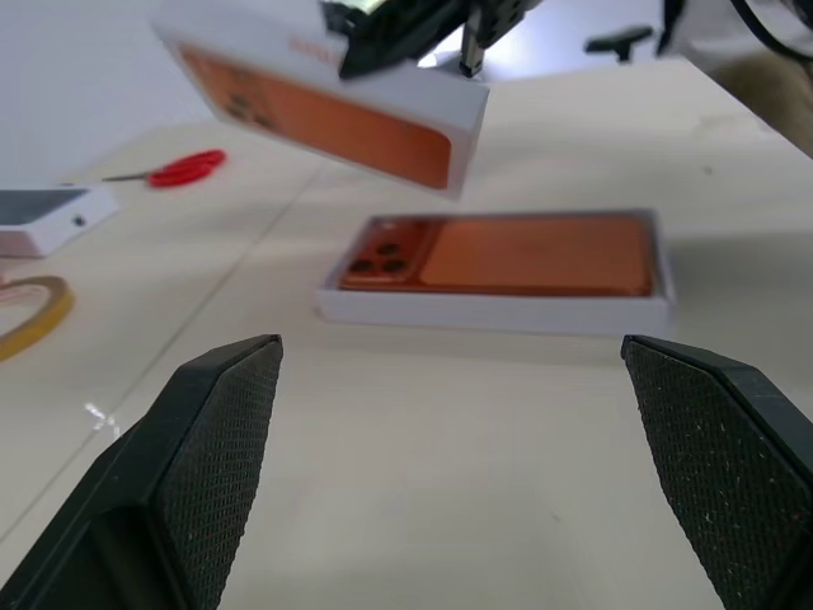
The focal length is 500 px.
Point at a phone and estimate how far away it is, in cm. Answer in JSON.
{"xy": [275, 104], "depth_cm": 26.8}
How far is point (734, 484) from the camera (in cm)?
6.8
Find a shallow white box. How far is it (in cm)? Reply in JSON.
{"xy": [616, 317], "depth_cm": 22.8}
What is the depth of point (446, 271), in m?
0.26
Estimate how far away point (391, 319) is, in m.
0.27
